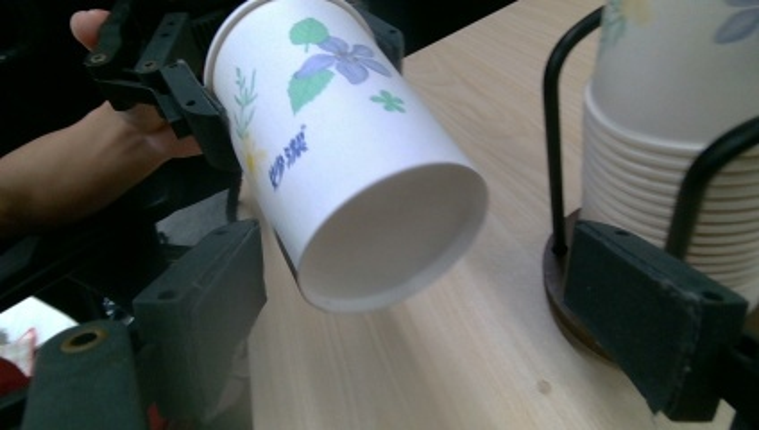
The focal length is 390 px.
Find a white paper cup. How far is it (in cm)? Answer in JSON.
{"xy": [367, 183], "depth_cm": 8.1}
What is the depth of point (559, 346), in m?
0.193
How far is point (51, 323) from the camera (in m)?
1.377
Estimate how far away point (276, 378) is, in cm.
23.5
